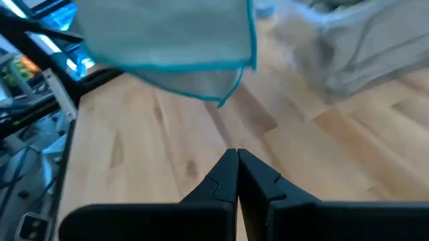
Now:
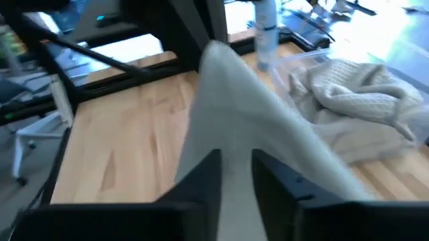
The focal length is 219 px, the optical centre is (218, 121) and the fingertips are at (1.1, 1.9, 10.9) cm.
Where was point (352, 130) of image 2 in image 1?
[385, 6]
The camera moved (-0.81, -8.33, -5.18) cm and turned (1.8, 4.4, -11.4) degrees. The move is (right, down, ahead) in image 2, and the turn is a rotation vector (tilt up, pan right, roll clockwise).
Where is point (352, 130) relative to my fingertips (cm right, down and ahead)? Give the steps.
In image 1: (385, 6)
Lens distortion: small
With the camera's turn undone = (385, 6) rotated by (-1.8, -4.4, 11.4) degrees = (375, 52)
Shift in y = 52 − 130 = -78 px
Pixels from centre = 52 − 121 = -69 px
Depth = (focal length × move down − pixels from centre × move ahead) ÷ shift = (219 × (-8.33) − (-69) × (-5.18)) ÷ (-78) = (-1824.27 − 357.42) ÷ (-78) = -2181.69 ÷ (-78) = 28.0 cm
Right of the camera ≈ 17.4 cm
Down from the camera ≈ 1.1 cm
Offset = (right, down, depth) − fingertips = (17.4, 1.1, 28.0) − (1.1, 1.9, 10.9) = (16.3, -0.8, 17.1) cm
Between the fingers? no
